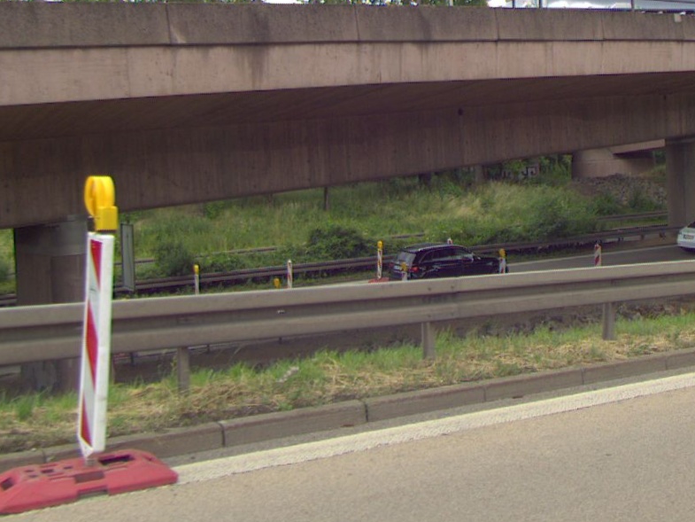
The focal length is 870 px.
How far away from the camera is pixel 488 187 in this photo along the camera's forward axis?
61.1m

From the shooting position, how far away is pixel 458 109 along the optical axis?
1995 centimetres

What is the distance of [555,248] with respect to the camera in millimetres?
38487

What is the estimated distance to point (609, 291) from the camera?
25.0ft

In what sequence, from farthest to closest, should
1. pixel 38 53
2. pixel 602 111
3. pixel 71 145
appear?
1. pixel 602 111
2. pixel 71 145
3. pixel 38 53

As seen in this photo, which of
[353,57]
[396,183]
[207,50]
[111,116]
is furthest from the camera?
[396,183]

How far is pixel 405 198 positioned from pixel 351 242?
23.4 m

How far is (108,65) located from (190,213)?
132 feet

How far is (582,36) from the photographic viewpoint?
53.3ft

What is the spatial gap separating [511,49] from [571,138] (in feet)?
27.8

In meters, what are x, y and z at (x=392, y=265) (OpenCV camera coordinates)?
(1.59, 0.12, 30.17)

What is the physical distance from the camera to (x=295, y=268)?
113 feet

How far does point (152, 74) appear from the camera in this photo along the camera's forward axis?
1144 cm

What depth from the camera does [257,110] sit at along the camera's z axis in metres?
15.8

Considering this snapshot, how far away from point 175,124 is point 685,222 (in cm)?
2752

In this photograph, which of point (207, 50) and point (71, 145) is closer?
point (207, 50)

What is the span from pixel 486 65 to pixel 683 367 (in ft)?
28.3

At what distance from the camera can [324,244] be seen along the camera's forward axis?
35.3 metres

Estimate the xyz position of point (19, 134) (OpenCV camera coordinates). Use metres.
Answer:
(-5.36, -2.02, 14.48)

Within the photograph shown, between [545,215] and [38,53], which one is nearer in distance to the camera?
[38,53]

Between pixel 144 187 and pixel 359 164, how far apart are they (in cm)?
472

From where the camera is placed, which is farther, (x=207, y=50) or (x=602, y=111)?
(x=602, y=111)

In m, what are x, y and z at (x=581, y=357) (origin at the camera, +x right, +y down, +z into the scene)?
(1.89, 0.75, 7.04)
